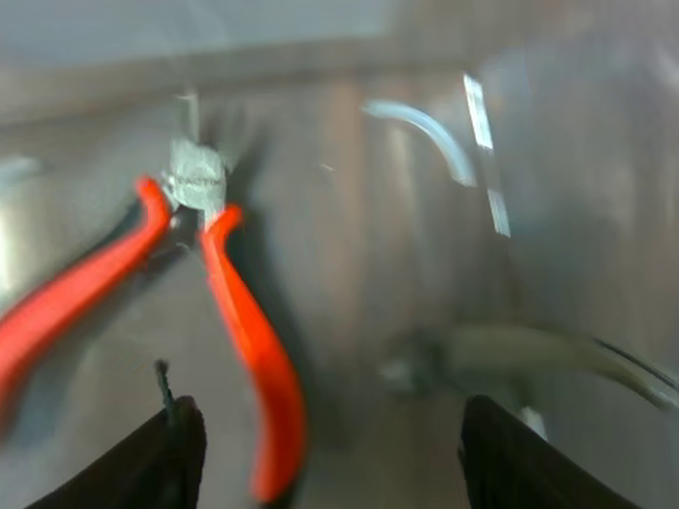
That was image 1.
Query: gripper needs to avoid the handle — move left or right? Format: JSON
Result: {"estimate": "right"}
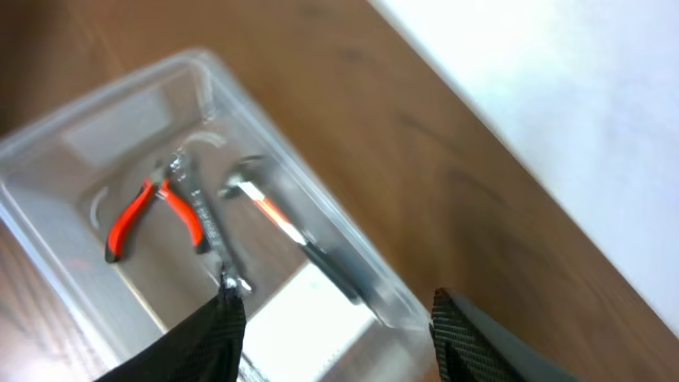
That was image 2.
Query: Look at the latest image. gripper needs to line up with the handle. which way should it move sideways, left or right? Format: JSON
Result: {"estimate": "left"}
